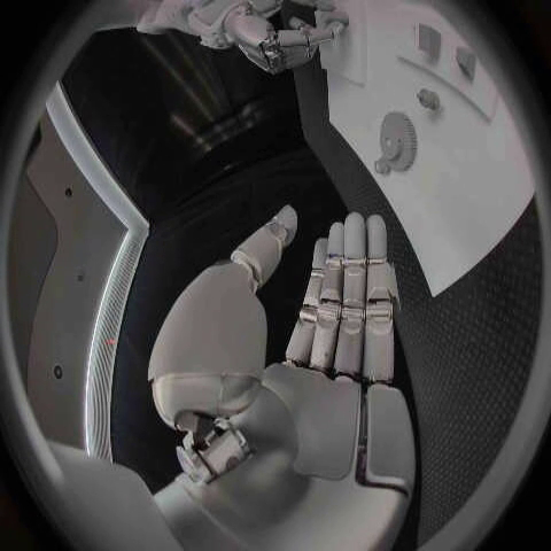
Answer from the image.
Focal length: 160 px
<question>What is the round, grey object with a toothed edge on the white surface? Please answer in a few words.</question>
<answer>A gear</answer>
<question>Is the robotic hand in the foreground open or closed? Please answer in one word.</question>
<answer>Open</answer>
<question>Depth of the gear at [395, 140] from the viewer? [centimeters] Leave out the unit.</question>
<answer>12.2</answer>
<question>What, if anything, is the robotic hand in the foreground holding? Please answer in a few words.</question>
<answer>Nothing; it is empty</answer>
